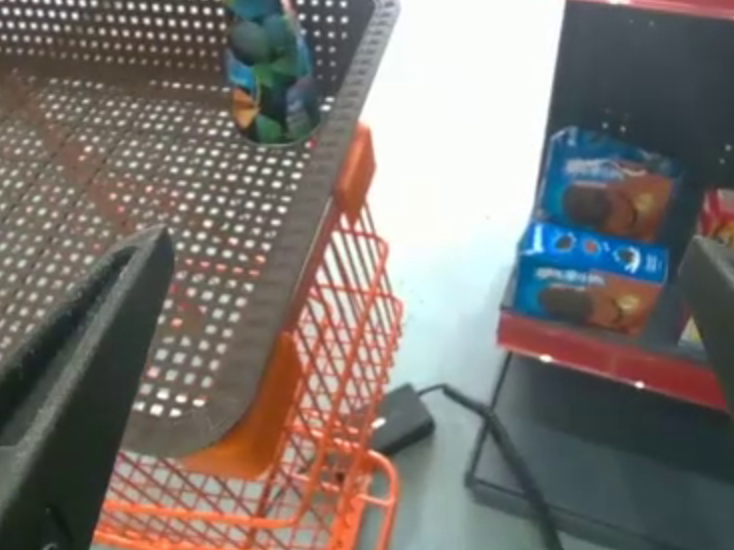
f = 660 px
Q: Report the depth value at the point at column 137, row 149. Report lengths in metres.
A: Approximately 0.491 m
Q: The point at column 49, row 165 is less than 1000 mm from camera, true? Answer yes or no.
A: Yes
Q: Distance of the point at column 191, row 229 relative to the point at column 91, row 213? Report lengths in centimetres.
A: Approximately 7.7 cm
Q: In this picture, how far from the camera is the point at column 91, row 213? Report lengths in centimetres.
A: Approximately 45.1 cm
